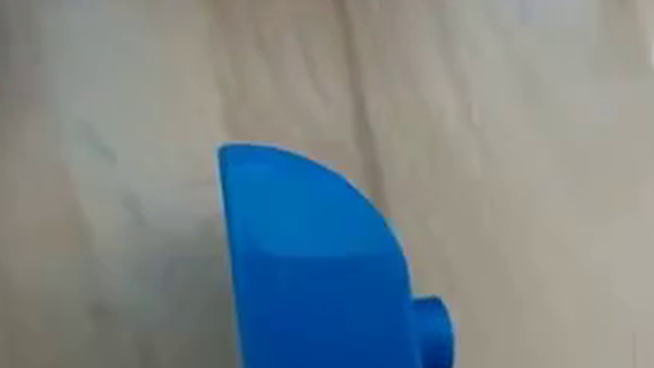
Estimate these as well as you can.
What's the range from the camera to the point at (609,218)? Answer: About 15.6 centimeters
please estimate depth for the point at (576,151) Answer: About 15.8 centimeters
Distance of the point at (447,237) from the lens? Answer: About 14.1 centimeters
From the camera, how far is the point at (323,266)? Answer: About 8.8 centimeters
